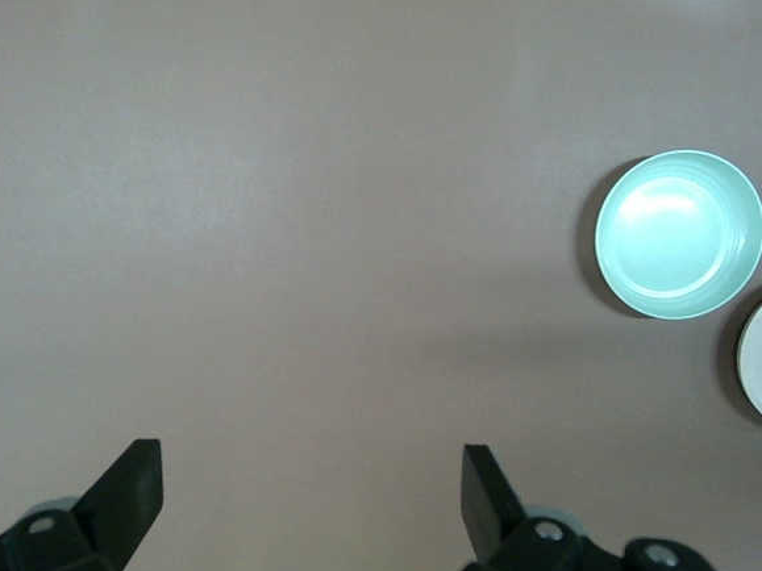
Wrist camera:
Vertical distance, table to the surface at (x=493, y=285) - 0.0 inches
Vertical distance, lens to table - 24.5 inches
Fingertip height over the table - 18.3 inches
